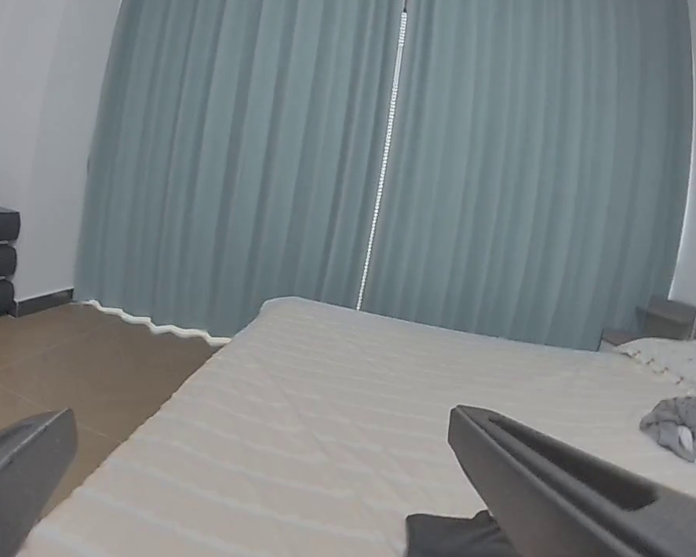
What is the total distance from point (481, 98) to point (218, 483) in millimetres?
1967

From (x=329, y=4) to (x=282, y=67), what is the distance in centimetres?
42.8

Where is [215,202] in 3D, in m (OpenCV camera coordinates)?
(-0.683, -0.392, 2.007)

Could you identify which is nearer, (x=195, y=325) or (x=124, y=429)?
(x=124, y=429)

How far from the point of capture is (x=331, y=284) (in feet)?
6.730

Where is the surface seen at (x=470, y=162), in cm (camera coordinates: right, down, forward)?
(60.9, -54.8, 193.5)

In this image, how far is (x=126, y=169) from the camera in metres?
1.977

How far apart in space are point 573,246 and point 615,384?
0.862 meters

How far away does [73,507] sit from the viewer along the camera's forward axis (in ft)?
1.259

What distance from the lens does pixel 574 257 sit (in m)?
2.013

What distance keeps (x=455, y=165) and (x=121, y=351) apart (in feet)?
6.026

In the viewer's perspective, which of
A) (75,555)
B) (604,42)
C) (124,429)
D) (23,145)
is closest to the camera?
(75,555)

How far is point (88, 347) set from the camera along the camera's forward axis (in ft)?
5.465

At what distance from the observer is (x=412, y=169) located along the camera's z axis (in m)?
1.946

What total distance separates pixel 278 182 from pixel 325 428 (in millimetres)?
1473

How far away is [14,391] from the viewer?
3.718ft

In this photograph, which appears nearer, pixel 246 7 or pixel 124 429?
pixel 124 429

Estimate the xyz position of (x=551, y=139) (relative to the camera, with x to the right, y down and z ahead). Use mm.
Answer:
(1038, -655, 1907)

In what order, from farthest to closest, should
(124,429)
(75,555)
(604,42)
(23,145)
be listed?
(604,42)
(23,145)
(124,429)
(75,555)

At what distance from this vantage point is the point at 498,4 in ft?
5.892

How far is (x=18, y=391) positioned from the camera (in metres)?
1.141

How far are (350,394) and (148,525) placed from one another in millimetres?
569

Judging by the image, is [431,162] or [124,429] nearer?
[124,429]
